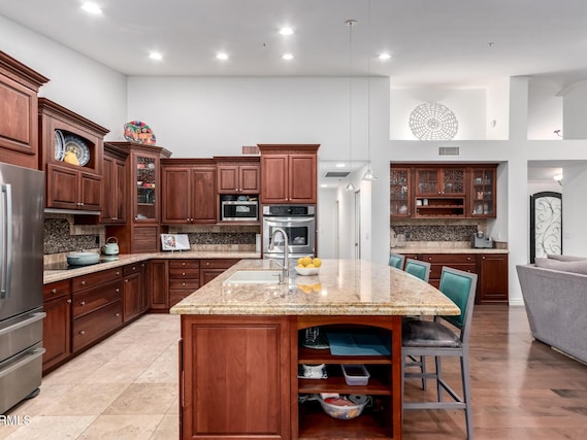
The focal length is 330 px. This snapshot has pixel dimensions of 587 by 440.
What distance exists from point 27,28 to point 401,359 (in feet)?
16.0

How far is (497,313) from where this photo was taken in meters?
4.83

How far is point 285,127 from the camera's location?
5.28m

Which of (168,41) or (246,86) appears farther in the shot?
(246,86)

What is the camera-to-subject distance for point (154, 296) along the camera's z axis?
4708 millimetres

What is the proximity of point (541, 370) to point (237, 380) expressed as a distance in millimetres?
2777

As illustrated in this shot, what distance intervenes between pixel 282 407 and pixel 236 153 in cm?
418

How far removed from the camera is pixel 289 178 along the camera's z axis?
4765mm

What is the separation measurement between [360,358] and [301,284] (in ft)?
1.95

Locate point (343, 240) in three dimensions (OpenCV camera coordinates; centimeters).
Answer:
(132, 55, 893)

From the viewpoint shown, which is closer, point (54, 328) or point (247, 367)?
point (247, 367)

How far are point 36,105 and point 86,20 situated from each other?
5.27 feet

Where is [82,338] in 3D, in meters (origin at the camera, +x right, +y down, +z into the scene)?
(-2.05, 1.15, 3.19)

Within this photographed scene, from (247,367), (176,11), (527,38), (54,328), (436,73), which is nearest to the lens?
(247,367)

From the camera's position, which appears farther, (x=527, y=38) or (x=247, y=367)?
(x=527, y=38)

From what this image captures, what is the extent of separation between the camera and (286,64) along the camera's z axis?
15.8 feet

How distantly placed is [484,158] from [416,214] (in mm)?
1362

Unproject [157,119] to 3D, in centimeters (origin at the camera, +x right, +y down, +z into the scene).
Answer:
(-215, -159, 521)

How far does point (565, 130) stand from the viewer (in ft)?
19.9

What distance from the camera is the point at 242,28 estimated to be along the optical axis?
12.6 ft

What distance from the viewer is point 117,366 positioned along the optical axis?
9.80 ft

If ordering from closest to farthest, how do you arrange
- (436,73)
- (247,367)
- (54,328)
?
(247,367), (54,328), (436,73)

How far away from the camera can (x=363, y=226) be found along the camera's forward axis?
237 inches
